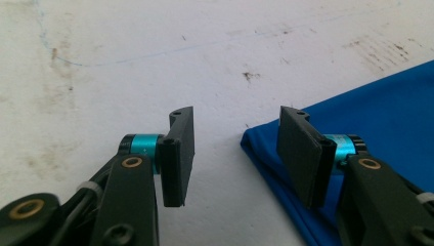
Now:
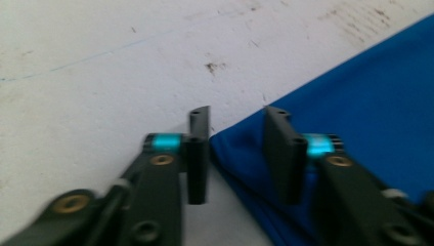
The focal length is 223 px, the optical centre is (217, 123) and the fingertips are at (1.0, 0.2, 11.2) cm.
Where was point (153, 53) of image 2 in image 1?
[199, 59]
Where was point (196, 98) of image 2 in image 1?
[233, 99]
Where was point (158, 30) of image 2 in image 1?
[204, 40]
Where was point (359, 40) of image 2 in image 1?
[379, 69]
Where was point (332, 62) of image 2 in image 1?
[353, 84]
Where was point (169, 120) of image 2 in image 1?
[210, 114]
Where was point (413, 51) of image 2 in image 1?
[429, 83]
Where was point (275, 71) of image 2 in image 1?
[303, 85]
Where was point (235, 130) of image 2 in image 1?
[268, 127]
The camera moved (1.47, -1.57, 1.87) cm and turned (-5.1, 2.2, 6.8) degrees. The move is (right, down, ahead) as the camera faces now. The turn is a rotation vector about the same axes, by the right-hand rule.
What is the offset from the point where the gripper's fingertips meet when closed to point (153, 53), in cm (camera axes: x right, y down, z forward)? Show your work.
In image 1: (199, 59)
Lens distortion: small
Without the rotation = (199, 59) rotated by (5.1, -2.2, -6.8) degrees = (181, 40)
Shift in x = 181 - 153 = 28 px
Pixels from centre = 181 - 217 = -36 px
Depth = (focal length * move right - pixels from centre * move ahead) / shift = (223 * 1.47 - (-36) * 1.87) / 28 = (327.81 - (-67.32)) / 28 = 395.13 / 28 = 14.1 cm
Right of the camera = (x - centre x) * depth / focal length = (153 - 217) * 14.1 / 223 = -4.0 cm
Down from the camera = (y - centre y) * depth / focal length = (53 - 123) * 14.1 / 223 = -4.4 cm
Offset = (right, down, depth) - fingertips = (-4.0, -4.4, 14.1) - (1.0, 0.2, 11.2) = (-5.0, -4.6, 2.9) cm
Is that point where the fingertips would close? no
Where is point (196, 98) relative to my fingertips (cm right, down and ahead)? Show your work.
In image 1: (233, 99)
Lens distortion: small
Without the rotation = (233, 99) rotated by (5.1, -2.2, -6.8) degrees = (220, 78)
Shift in x = 220 - 196 = 24 px
Pixels from centre = 220 - 217 = 3 px
Depth = (focal length * move right - pixels from centre * move ahead) / shift = (223 * 1.47 - 3 * 1.87) / 24 = (327.81 - 5.61) / 24 = 322.2 / 24 = 13.4 cm
Right of the camera = (x - centre x) * depth / focal length = (196 - 217) * 13.4 / 223 = -1.3 cm
Down from the camera = (y - centre y) * depth / focal length = (98 - 123) * 13.4 / 223 = -1.5 cm
Offset = (right, down, depth) - fingertips = (-1.3, -1.5, 13.4) - (1.0, 0.2, 11.2) = (-2.3, -1.7, 2.2) cm
Is that point where the fingertips would close? no
